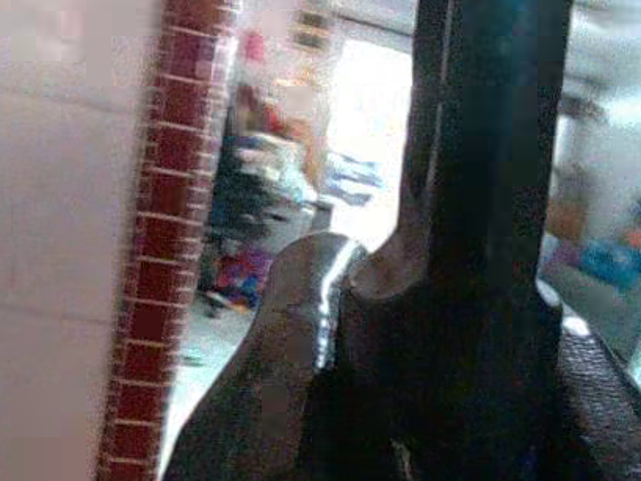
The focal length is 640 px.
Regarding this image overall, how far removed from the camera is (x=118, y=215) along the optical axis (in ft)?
2.270

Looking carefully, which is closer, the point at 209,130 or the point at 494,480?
the point at 494,480

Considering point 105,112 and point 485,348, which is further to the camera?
point 105,112

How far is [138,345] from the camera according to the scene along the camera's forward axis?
28.23 inches

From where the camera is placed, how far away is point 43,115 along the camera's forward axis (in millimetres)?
675

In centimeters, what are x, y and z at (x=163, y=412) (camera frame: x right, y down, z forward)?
(-17.8, 19.7, 73.5)

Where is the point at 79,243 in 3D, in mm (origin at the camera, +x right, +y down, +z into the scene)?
(-254, 4, 693)

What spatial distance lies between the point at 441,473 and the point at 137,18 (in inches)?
26.86

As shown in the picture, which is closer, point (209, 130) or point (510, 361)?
point (510, 361)

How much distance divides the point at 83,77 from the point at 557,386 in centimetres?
68.7

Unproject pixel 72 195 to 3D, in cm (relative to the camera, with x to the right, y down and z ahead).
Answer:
(-25.8, -4.7, 68.7)

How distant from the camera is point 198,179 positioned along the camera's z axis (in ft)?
2.292

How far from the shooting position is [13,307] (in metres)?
0.698

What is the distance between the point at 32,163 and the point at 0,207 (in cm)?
5.7

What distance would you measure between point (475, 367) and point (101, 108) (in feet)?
2.231

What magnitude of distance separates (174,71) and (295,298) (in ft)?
2.104

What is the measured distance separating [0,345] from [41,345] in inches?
1.68

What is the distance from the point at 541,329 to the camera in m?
0.059

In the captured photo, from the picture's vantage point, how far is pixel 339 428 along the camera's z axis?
0.064 m

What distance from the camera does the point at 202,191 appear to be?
70.6 centimetres

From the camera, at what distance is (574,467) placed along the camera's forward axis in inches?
2.28
